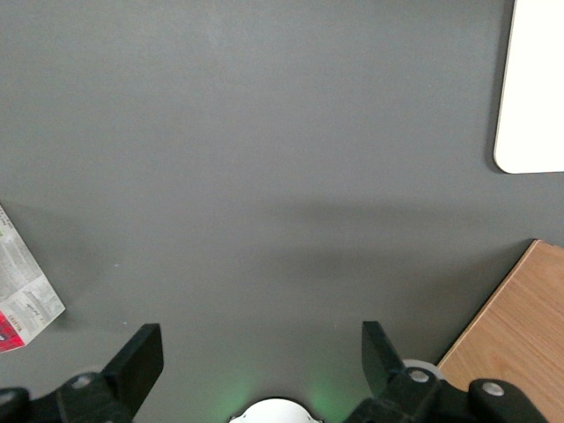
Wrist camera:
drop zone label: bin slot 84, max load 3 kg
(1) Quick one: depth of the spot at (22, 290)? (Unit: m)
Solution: 0.529
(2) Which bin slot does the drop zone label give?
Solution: The label gives bin slot 84.
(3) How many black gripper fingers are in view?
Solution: There are two black gripper fingers in view.
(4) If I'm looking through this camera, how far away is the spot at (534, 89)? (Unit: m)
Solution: 0.485
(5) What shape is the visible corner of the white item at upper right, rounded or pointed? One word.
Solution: Rounded
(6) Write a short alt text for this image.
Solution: A wrist camera view of a grey surface with black gripper fingers at the bottom and a few items cut off at the edges.
